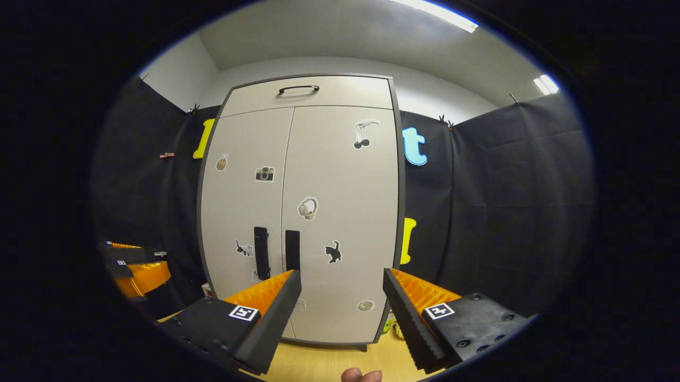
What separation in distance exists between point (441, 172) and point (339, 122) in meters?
0.74

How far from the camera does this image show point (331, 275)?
0.33 m

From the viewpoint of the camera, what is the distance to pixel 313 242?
33.0cm

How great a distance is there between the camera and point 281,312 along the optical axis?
7.9 cm

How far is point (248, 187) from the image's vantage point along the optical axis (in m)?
0.34

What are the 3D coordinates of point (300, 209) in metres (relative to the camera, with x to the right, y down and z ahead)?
(-0.084, 0.013, 0.333)

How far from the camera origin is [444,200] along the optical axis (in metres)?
0.76

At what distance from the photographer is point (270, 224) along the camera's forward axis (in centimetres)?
33.3

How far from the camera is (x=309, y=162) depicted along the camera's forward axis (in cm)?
33.7

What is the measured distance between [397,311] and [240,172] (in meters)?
0.43

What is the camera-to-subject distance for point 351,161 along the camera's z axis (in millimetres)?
335

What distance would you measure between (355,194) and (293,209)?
5.32 inches

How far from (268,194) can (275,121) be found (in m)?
0.22

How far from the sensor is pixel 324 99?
1.093 feet

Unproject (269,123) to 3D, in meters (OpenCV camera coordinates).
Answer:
(-0.186, -0.237, 0.335)

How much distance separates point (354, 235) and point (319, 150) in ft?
0.73

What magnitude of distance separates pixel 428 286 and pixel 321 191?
285 millimetres

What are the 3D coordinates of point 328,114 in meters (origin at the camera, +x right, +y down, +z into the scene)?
(-0.029, -0.248, 0.333)
